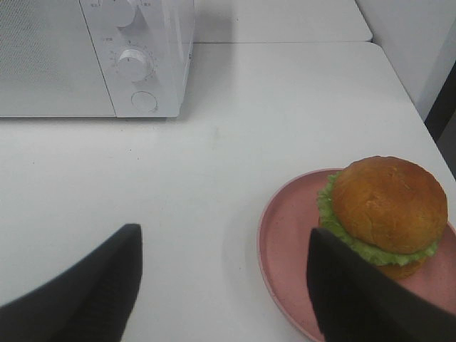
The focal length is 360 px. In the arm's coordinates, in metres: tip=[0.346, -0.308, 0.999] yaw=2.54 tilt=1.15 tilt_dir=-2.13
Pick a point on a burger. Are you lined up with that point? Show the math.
Burger: at (389, 203)
Spot straight below the gripper: below the picture
Error right in the picture ≈ 0.134 m
Error up in the picture ≈ 0.131 m
Picture right, in the arm's axes = (cos(yaw), sin(yaw)) = (cos(2.54), sin(2.54)) = (-0.824, 0.566)
Picture up, in the arm's axes = (-sin(yaw), cos(yaw)) = (-0.566, -0.824)
Move = error right * picture right + error up * picture up = 0.134 * (-0.824, 0.566) + 0.131 * (-0.566, -0.824) = (-0.185, -0.032) m
Target = tip + move = (0.346, -0.308) + (-0.185, -0.032) = (0.161, -0.340) m
Length of the move = sqrt((-0.185)^2 + (-0.032)^2) = 0.188 m
Lined up (within 0.02 m)? 0.188 >= 0.02, so no
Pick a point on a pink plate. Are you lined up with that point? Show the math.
Pink plate: at (285, 235)
Spot straight below the gripper: below the picture
Error right in the picture ≈ 0.049 m
Error up in the picture ≈ 0.151 m
Picture right, in the arm's axes = (cos(yaw), sin(yaw)) = (cos(2.54), sin(2.54)) = (-0.824, 0.566)
Picture up, in the arm's axes = (-sin(yaw), cos(yaw)) = (-0.566, -0.824)
Move = error right * picture right + error up * picture up = 0.049 * (-0.824, 0.566) + 0.151 * (-0.566, -0.824) = (-0.126, -0.097) m
Target = tip + move = (0.346, -0.308) + (-0.126, -0.097) = (0.220, -0.405) m
Length of the move = sqrt((-0.126)^2 + (-0.097)^2) = 0.159 m
Lined up (within 0.02 m)? 0.159 >= 0.02, so no
